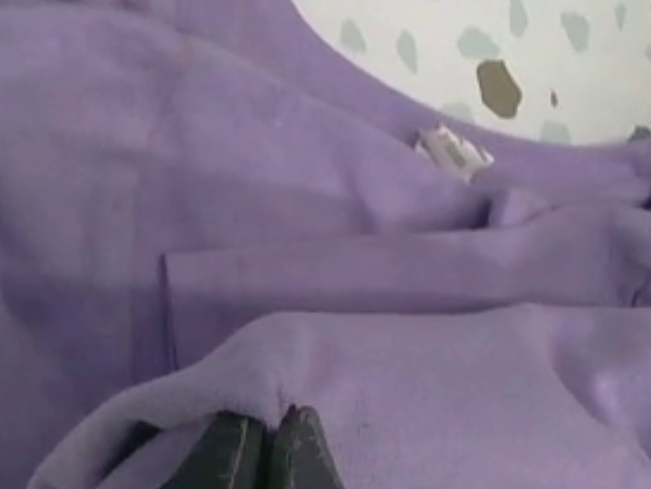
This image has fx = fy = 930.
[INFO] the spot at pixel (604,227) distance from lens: 30.7 centimetres
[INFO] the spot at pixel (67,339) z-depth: 22.2 centimetres
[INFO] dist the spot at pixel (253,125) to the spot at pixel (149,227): 3.8 centimetres
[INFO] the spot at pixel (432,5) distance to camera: 28.4 centimetres
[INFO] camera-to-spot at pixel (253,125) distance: 24.0 centimetres
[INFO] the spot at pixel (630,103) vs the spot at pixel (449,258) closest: The spot at pixel (449,258)
